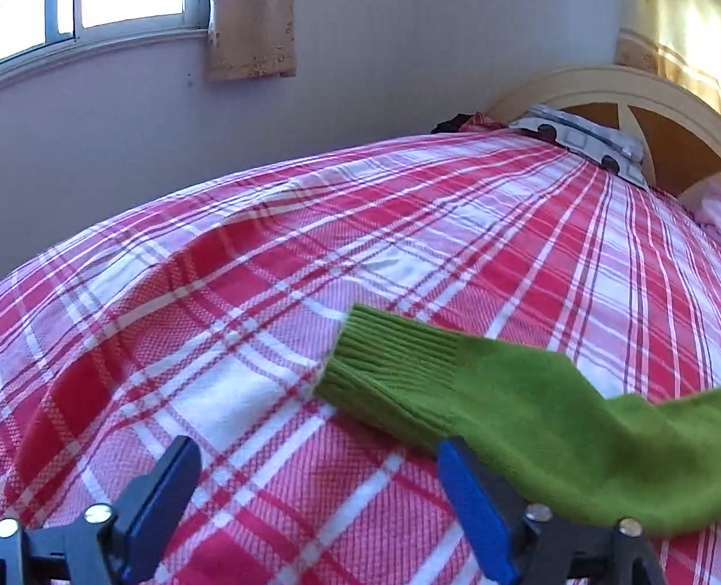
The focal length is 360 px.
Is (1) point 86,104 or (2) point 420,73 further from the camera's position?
(2) point 420,73

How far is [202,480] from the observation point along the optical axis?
0.113 metres

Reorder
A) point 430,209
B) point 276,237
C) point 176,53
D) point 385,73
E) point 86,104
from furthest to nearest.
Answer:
point 385,73, point 176,53, point 86,104, point 430,209, point 276,237

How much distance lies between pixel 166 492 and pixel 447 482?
0.084m

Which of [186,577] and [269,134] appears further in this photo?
[269,134]

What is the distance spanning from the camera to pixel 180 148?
3.306 ft

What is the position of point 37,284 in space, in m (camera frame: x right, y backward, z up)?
(-0.268, -0.209, 0.019)

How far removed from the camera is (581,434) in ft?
0.464

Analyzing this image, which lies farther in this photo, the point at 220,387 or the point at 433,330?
the point at 433,330

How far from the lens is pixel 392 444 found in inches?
5.49

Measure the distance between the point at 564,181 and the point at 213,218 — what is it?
0.673 m

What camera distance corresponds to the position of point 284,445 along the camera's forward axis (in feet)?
0.431

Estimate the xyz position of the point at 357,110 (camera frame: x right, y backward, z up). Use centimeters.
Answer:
(1.0, -149.4, 84.0)

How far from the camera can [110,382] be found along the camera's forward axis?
0.138 meters

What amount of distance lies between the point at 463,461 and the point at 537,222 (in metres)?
0.369

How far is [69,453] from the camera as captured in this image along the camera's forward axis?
107 millimetres

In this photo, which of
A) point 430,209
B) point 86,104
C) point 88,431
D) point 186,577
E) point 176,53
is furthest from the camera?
point 176,53

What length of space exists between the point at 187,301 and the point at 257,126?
3.876 ft

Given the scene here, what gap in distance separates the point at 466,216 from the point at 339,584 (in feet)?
1.115

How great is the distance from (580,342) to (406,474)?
16.9 centimetres

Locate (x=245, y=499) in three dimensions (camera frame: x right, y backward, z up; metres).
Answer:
(-0.041, -0.110, -0.075)

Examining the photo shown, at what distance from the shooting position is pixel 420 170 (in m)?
0.467

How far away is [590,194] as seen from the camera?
0.607 metres
